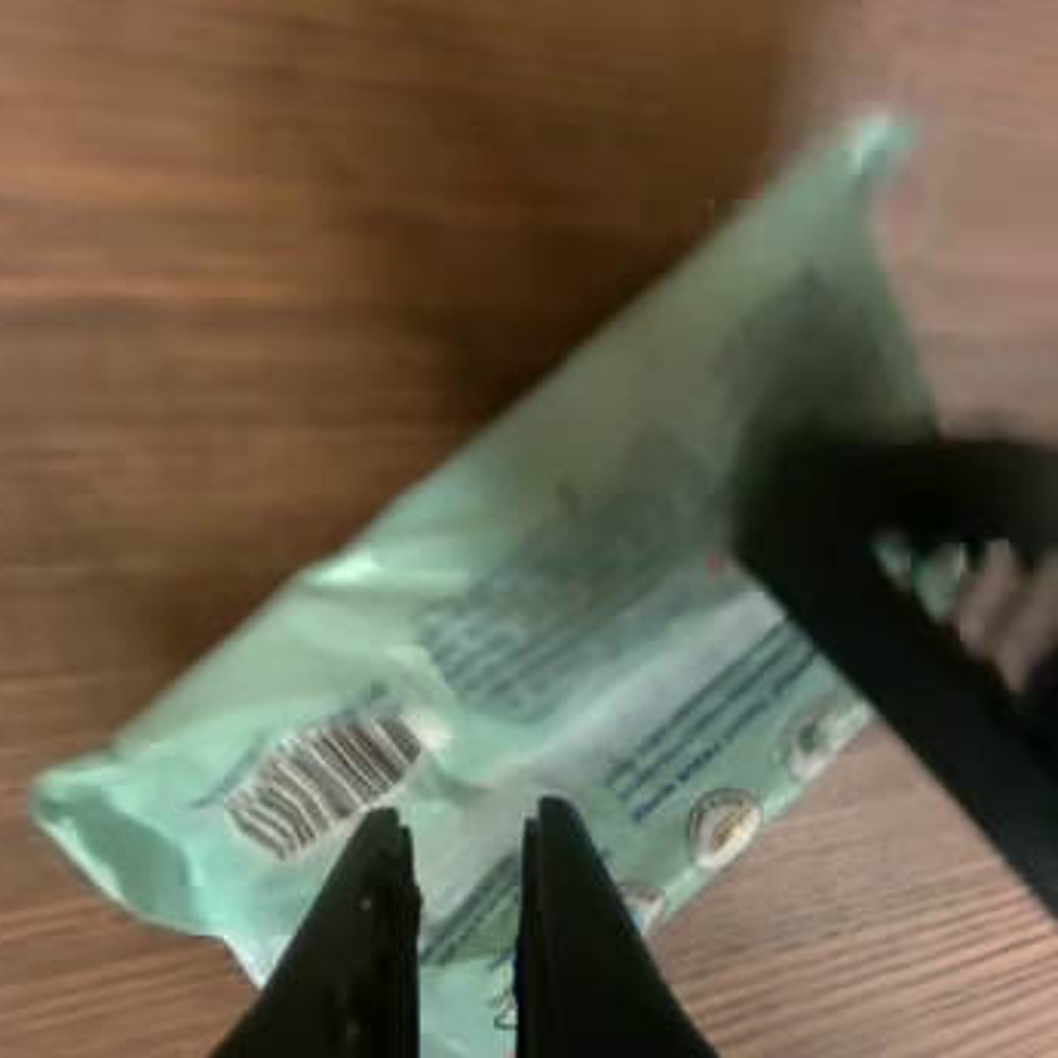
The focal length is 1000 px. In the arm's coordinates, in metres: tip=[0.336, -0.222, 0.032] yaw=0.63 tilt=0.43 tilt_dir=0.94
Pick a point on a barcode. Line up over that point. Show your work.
Barcode: pixel (329, 771)
Going straight down, the gripper lands at: (368, 714)
Gap right in the picture: about -0.005 m
Gap up in the picture: about -0.007 m
Picture right, in the arm's axes = (cos(yaw), sin(yaw)) = (cos(0.63), sin(0.63)) = (0.808, 0.589)
Picture up, in the arm's axes = (-sin(yaw), cos(yaw)) = (-0.589, 0.808)
Move = gap right * picture right + gap up * picture up = -0.005 * (0.808, 0.589) + (-0.007) * (-0.589, 0.808) = (0.000, -0.009) m
Target = tip + move = (0.336, -0.222) + (0.000, -0.009) = (0.336, -0.231) m
Distance to move = sqrt(0.000^2 + (-0.009)^2) = 0.009 m
Lined up before the move (within 0.02 m)? 0.009 < 0.02, so yes
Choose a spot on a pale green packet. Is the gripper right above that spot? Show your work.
Pale green packet: pixel (535, 648)
Going straight down, the gripper lands at: (368, 714)
Gap right in the picture: about 0.021 m
Gap up in the picture: about 0.005 m
Picture right, in the arm's axes = (cos(yaw), sin(yaw)) = (cos(0.63), sin(0.63)) = (0.808, 0.589)
Picture up, in the arm's axes = (-sin(yaw), cos(yaw)) = (-0.589, 0.808)
Move = gap right * picture right + gap up * picture up = 0.021 * (0.808, 0.589) + 0.005 * (-0.589, 0.808) = (0.014, 0.016) m
Target = tip + move = (0.336, -0.222) + (0.014, 0.016) = (0.350, -0.206) m
Distance to move = sqrt(0.014^2 + 0.016^2) = 0.021 m
Lined up (within 0.02 m)? 0.021 >= 0.02, so no
